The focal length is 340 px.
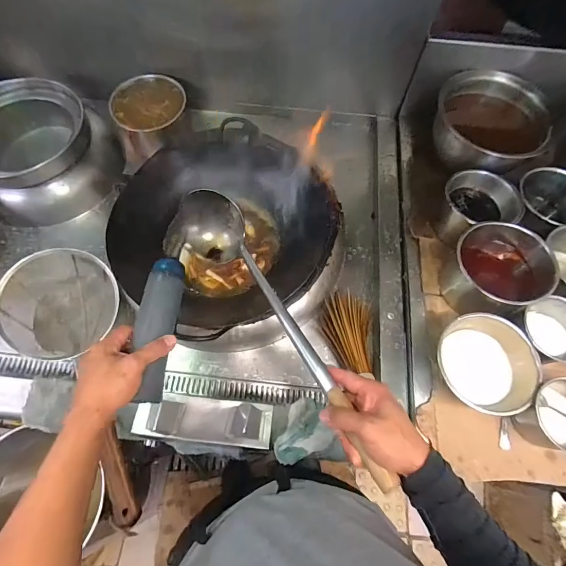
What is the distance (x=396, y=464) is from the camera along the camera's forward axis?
0.358 meters

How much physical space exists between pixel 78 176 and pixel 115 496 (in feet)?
2.429

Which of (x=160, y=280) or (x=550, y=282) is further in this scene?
(x=550, y=282)

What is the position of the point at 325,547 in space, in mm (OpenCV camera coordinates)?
(39, 243, 307)

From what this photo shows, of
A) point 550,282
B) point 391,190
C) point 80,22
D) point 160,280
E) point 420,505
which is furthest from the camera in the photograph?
point 80,22

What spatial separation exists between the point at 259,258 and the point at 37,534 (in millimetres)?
559

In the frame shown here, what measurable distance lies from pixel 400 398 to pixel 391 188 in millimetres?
511

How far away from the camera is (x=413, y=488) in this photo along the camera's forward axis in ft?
1.211

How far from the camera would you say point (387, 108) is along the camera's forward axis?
959 mm

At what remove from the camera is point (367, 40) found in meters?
0.921

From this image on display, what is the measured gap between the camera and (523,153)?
0.724 m

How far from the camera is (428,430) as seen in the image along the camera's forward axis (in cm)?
61.3

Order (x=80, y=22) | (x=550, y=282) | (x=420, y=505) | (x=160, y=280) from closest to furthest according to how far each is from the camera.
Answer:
(x=420, y=505)
(x=160, y=280)
(x=550, y=282)
(x=80, y=22)

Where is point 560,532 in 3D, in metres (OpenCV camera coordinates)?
(0.749, 0.675, 0.905)

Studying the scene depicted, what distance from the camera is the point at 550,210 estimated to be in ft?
2.475

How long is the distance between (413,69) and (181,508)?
5.209 ft

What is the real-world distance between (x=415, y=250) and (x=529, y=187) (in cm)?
31.1

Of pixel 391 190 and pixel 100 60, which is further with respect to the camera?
pixel 100 60

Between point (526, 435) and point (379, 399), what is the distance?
0.394 m

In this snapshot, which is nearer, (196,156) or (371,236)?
(196,156)

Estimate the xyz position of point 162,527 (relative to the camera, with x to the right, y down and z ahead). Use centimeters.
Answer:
(-42.9, 87.4, 119.8)

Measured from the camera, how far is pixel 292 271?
2.442ft

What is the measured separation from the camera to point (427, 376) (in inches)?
25.77
